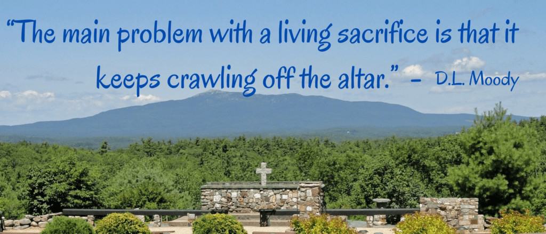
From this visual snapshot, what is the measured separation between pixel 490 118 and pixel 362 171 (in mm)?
20000

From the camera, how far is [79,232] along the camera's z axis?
20.0 m

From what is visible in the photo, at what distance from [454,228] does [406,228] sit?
1602 millimetres

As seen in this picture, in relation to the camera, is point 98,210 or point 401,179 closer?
point 98,210

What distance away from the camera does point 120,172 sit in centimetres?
5988

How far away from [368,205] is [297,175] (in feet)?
78.7

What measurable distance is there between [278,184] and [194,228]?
6487 mm

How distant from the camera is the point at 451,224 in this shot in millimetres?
24656

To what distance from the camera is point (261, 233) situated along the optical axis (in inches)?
902

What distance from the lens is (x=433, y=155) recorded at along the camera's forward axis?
210 ft

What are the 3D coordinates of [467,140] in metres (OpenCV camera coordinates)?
(9.17, 1.13, 33.00)

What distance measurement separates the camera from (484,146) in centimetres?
3222

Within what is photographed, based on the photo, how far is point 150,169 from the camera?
179 ft

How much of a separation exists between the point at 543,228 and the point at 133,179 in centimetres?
3543

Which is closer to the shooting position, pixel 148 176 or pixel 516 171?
pixel 516 171

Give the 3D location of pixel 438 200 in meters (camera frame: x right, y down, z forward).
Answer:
(5.86, 2.96, 24.73)

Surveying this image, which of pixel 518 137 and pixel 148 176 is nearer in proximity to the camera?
pixel 518 137

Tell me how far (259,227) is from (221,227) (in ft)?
16.9

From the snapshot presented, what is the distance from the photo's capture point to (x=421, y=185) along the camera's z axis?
2103 inches

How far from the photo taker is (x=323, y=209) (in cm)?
2630

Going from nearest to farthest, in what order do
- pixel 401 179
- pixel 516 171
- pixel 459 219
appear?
pixel 459 219 < pixel 516 171 < pixel 401 179

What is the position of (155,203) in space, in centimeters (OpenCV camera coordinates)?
(-629, 462, 3741)

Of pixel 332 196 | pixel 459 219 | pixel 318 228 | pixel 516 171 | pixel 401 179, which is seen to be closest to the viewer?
pixel 318 228
